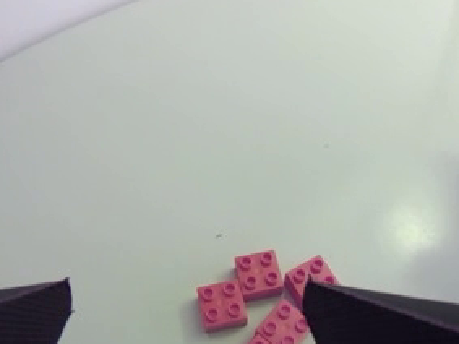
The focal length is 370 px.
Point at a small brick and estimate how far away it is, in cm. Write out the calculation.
Location: (257, 268)
Endpoints: (254, 254), (264, 297)
Size in pixels = √((264 - 254)² + (297 - 254)²) = 44 px
Real size ≈ 3.3 cm
Distance = focal length × real size / size in pixels = 370 × 3.3 / 44 = 27.8 cm
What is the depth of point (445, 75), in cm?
39.1
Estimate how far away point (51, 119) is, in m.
0.436
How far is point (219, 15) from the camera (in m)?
0.529
